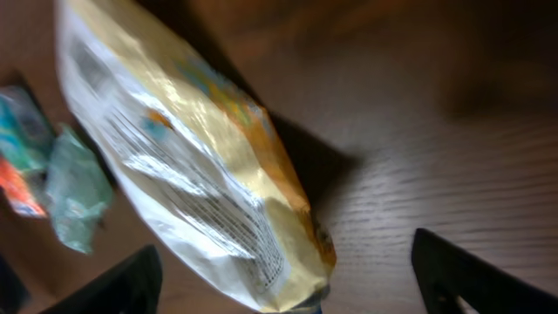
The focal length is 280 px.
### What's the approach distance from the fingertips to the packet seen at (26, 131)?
Estimated 6.5 inches.

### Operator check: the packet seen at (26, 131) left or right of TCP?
Left, I think.

